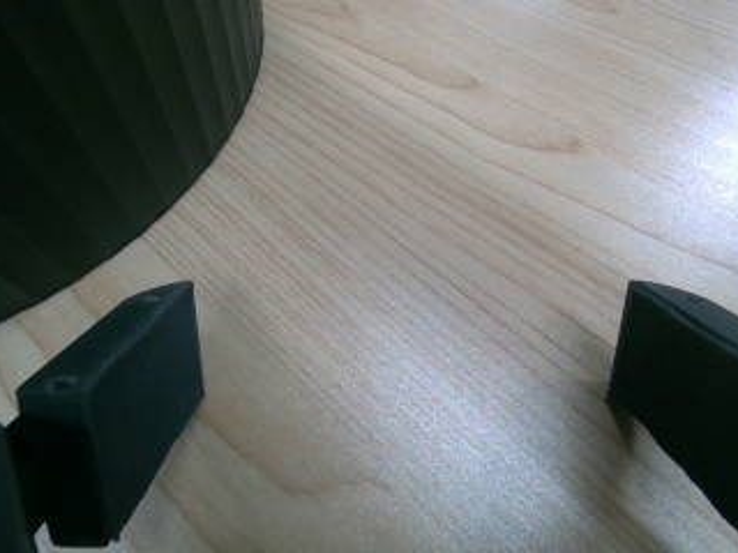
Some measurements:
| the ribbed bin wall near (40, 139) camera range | 8.4 cm |
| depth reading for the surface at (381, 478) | 9.3 cm |
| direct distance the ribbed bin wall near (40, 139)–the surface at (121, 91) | 1.7 cm |
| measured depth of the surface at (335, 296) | 11.1 cm |
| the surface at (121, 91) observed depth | 9.2 cm |
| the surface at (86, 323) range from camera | 10.8 cm |
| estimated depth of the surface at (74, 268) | 10.9 cm |
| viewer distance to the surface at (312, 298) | 11.0 cm |
